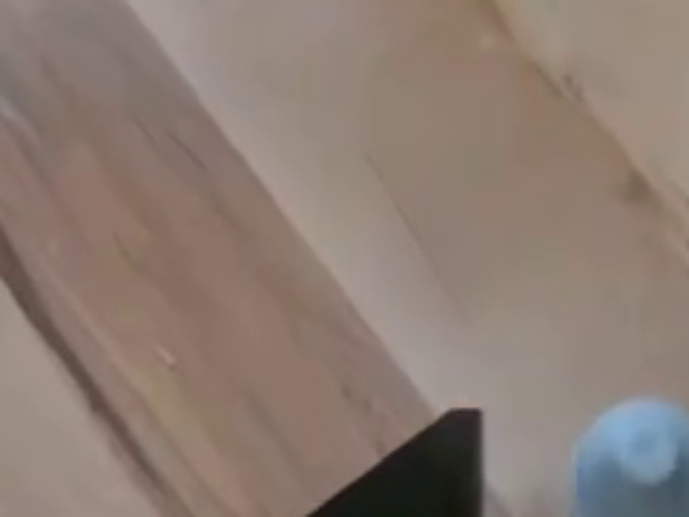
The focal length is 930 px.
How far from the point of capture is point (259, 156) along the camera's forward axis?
17.0 centimetres

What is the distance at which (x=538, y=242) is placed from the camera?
0.486 ft

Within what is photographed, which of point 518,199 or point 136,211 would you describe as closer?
point 518,199

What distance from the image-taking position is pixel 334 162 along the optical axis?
0.542 ft

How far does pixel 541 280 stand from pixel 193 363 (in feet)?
0.189

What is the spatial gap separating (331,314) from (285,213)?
0.068ft

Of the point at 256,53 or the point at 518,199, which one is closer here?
the point at 518,199

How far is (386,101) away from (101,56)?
0.187ft

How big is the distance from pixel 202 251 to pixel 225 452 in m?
0.035

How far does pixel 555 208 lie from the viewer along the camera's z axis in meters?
0.150

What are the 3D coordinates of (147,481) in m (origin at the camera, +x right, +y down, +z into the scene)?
(-0.030, 0.035, 0.153)

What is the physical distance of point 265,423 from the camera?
0.150 m

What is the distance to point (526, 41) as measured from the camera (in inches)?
6.43

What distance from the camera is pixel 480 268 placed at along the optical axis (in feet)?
0.490

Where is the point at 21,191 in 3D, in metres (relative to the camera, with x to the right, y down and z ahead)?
(-0.056, -0.012, 0.182)

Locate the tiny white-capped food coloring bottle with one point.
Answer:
(647, 483)

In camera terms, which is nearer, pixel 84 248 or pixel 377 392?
pixel 377 392

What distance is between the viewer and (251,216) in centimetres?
16.6
